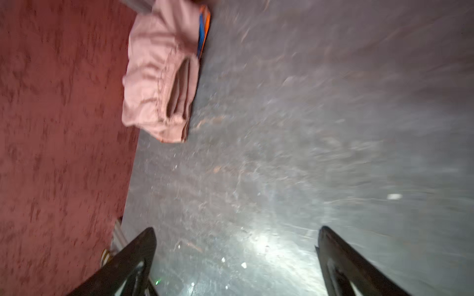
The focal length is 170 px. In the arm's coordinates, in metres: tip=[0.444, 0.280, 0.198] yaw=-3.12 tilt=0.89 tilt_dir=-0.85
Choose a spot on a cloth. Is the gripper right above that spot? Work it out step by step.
Cloth: at (160, 78)
Where the gripper would land: (312, 199)
Gap right in the picture ≈ -0.272 m
Gap up in the picture ≈ 0.229 m
Picture right, in the arm's axes = (cos(yaw), sin(yaw)) = (cos(-3.12), sin(-3.12)) = (-1.000, -0.022)
Picture up, in the arm's axes = (-sin(yaw), cos(yaw)) = (0.022, -1.000)
Move = gap right × picture right + gap up × picture up = -0.272 × (-1.000, -0.022) + 0.229 × (0.022, -1.000) = (0.277, -0.223) m
Goal = tip + move = (0.444, 0.280) + (0.277, -0.223) = (0.721, 0.057) m
Distance to move = √(0.277² + (-0.223)²) = 0.356 m
Lined up (within 0.02 m)? 0.356 ≥ 0.02, so no
